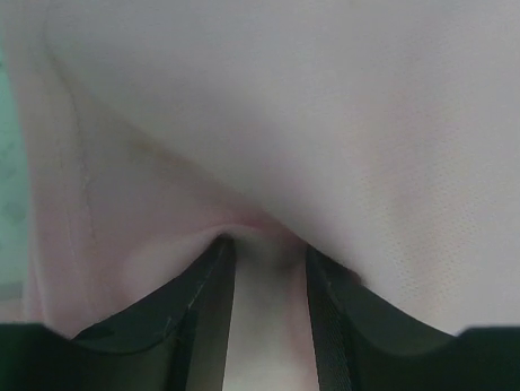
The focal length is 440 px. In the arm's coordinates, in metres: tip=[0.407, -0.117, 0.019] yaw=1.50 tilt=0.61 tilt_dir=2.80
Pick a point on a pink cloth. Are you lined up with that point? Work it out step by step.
Pink cloth: pixel (406, 98)
Where the gripper would land if it went straight down: (262, 242)
Error right in the image ≈ 0.049 m
Error up in the image ≈ 0.049 m
Image right, in the arm's axes = (cos(yaw), sin(yaw)) = (cos(1.50), sin(1.50)) = (0.071, 0.997)
Image up, in the arm's axes = (-sin(yaw), cos(yaw)) = (-0.997, 0.071)
Move = error right · image right + error up · image up = 0.049 · (0.071, 0.997) + 0.049 · (-0.997, 0.071) = (-0.045, 0.052) m
New position = tip + move = (0.407, -0.117) + (-0.045, 0.052) = (0.362, -0.065) m
Length of the move = √((-0.045)² + 0.052²) = 0.069 m
Lined up (within 0.02 m)? 0.069 ≥ 0.02, so no
